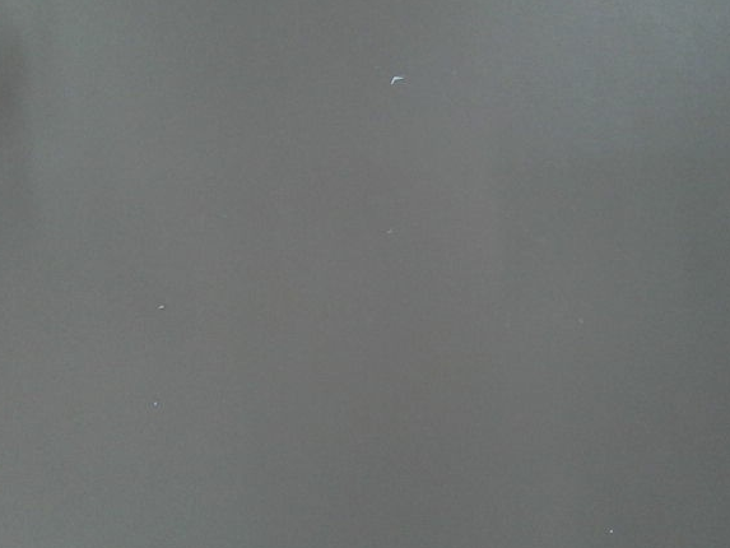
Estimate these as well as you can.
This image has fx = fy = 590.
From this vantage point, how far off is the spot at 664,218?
approximately 32.9 centimeters
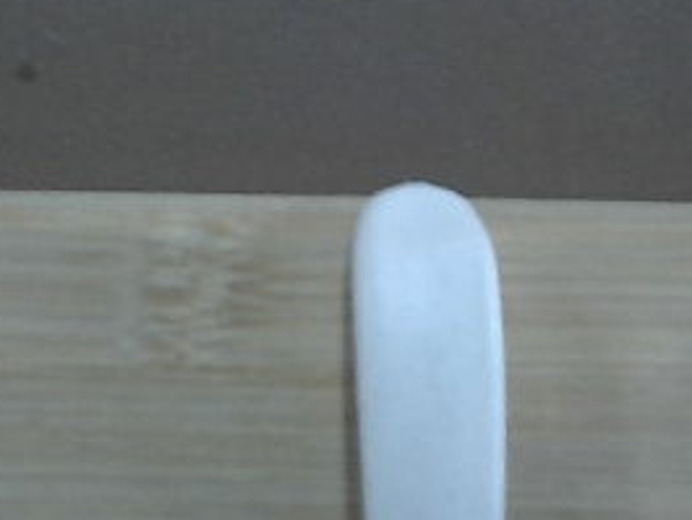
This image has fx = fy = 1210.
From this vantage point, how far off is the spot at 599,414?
approximately 15.2 centimeters
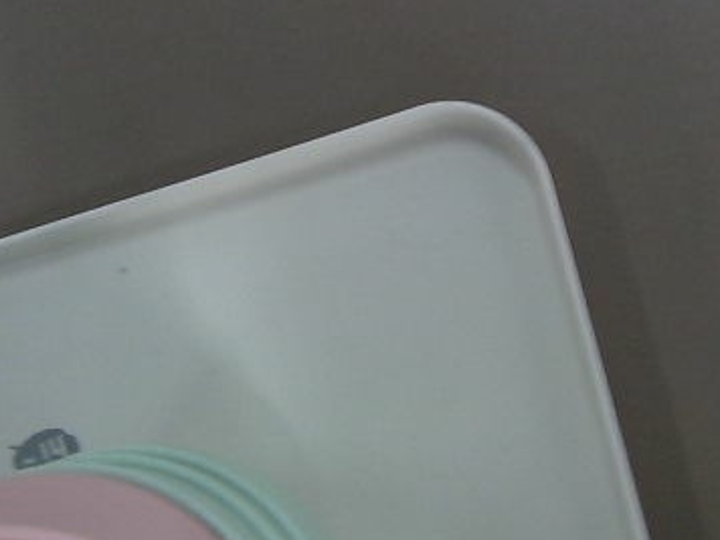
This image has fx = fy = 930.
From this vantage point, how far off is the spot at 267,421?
approximately 33.0 centimeters
